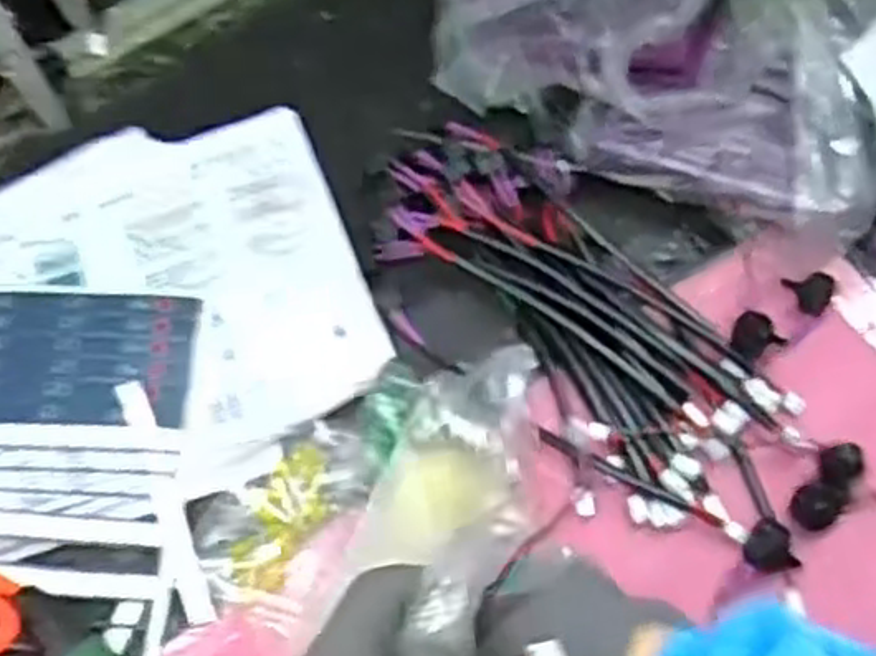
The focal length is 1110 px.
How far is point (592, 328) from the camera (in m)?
0.641
